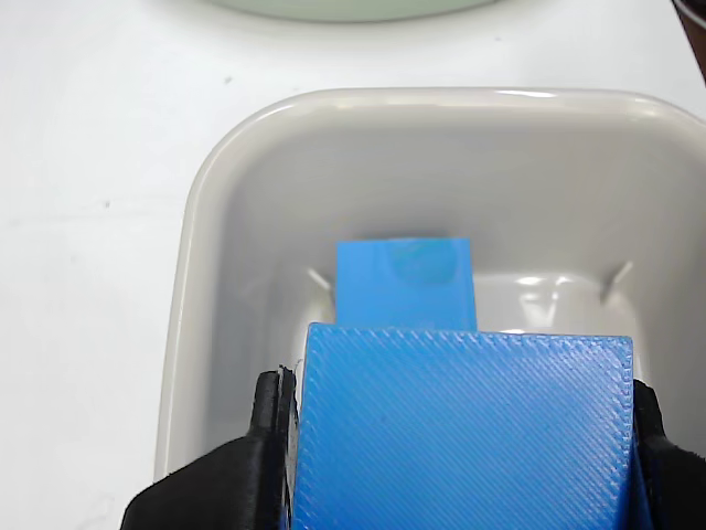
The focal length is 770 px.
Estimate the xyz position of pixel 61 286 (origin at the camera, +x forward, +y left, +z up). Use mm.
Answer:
(325, 144, -9)

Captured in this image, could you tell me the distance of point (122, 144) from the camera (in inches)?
14.14

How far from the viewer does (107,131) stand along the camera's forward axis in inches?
14.34

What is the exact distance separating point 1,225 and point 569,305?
0.275m

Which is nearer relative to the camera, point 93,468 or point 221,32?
point 93,468

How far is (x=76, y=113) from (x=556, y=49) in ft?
0.841

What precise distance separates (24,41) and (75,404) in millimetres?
246

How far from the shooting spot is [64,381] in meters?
0.303

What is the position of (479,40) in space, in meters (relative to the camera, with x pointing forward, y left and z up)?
(0.373, -0.054, 0.117)

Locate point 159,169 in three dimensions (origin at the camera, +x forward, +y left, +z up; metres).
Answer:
(0.350, 0.102, 0.047)

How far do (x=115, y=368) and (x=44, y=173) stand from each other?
0.121 meters

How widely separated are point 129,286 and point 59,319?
0.125 ft

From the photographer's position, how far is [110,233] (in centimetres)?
33.6

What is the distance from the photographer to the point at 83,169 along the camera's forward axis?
0.354m

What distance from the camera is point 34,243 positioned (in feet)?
1.106

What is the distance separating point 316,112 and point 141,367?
138 mm

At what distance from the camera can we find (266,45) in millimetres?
381

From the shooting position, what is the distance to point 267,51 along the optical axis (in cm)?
37.9

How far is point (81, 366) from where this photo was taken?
306mm

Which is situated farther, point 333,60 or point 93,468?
point 333,60
